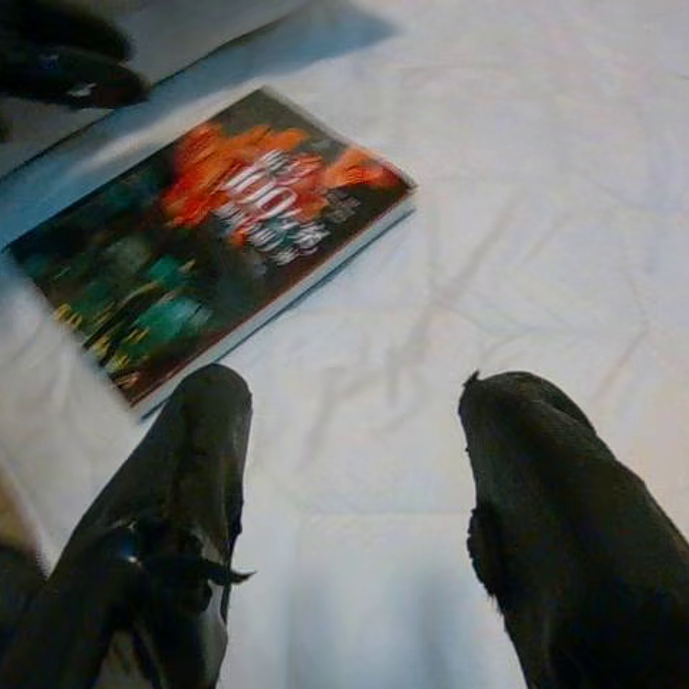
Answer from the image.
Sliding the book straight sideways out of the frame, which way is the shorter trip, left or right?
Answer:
left
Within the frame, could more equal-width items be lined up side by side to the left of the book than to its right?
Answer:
no
